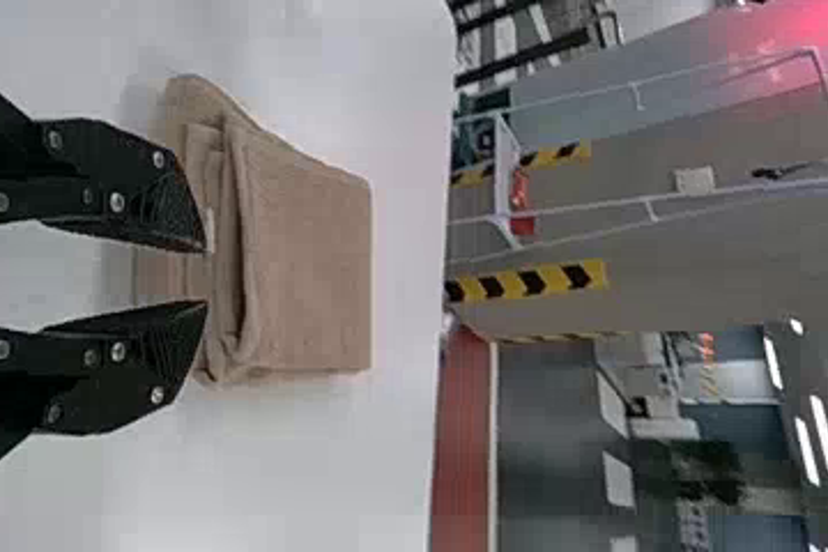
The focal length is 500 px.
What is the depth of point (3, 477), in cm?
23.4
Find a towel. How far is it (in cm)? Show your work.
Pixel: (281, 277)
Endpoints: (250, 381), (255, 126)
Size in the image = sqrt((255 - 250)**2 + (381 - 126)**2) = 255 px
Real size ~ 17.6 cm
Depth = focal length * real size / size in the image = 500 * 17.6 / 255 = 34.5 cm
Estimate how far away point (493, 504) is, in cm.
295.6
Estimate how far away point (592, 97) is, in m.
2.313
